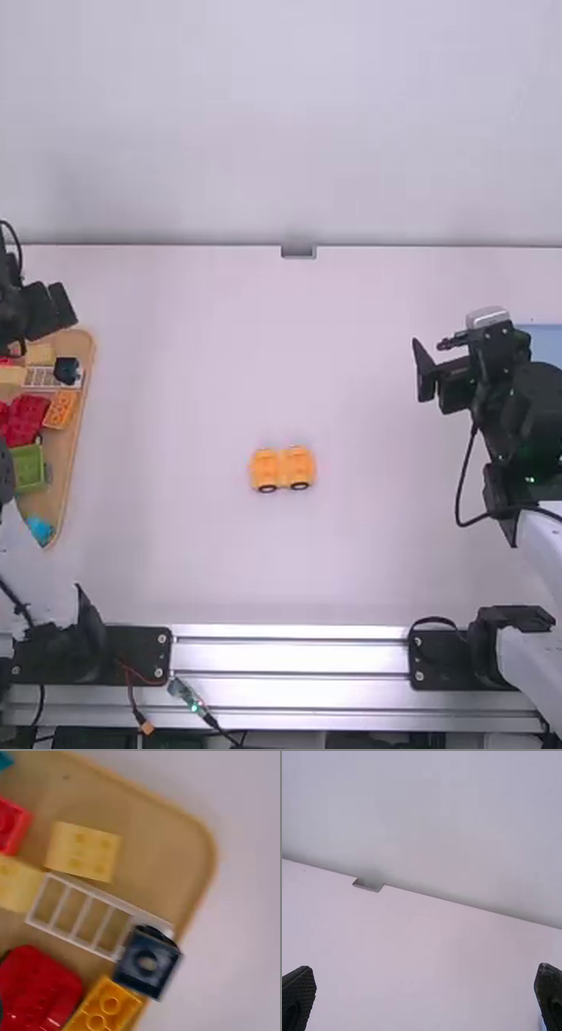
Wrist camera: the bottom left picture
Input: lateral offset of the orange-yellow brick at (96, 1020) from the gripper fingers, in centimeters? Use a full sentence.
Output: Laterally, the orange-yellow brick at (96, 1020) lies away from the gripper tips by 3.3 cm left.
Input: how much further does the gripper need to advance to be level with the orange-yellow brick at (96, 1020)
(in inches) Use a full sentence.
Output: To be level with the orange-yellow brick at (96, 1020), the gripper must still advance 2.9 in.
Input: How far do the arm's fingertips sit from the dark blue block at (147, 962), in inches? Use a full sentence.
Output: Measured from the fingertips, the dark blue block at (147, 962) is 3.2 in away.
